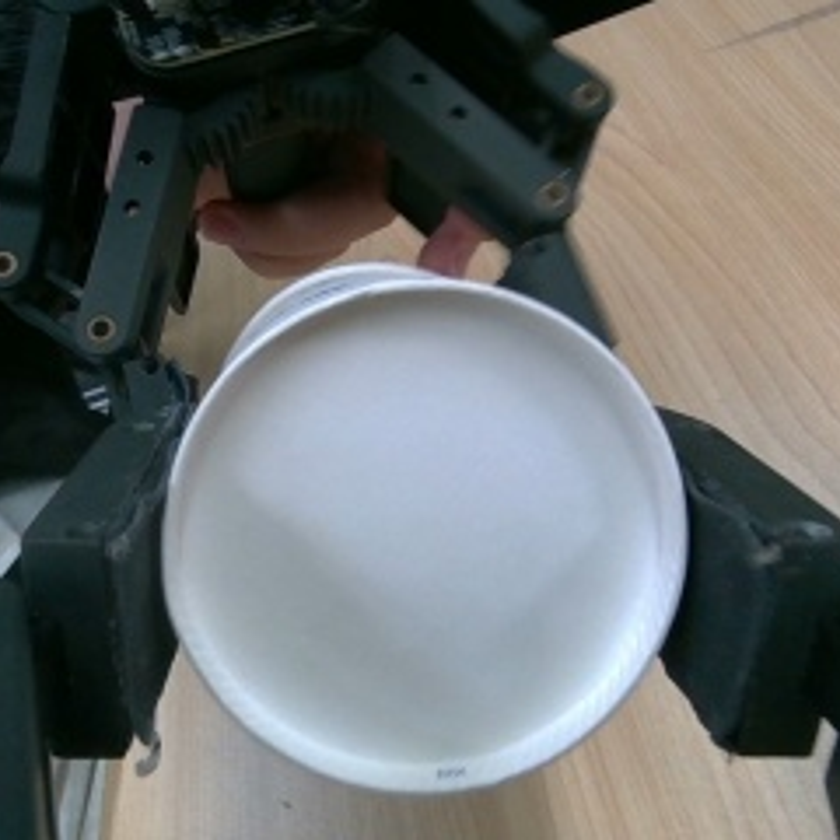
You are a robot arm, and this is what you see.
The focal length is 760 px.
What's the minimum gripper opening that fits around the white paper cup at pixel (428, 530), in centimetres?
5.0 centimeters

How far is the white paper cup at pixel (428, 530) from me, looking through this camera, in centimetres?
7.4 centimeters

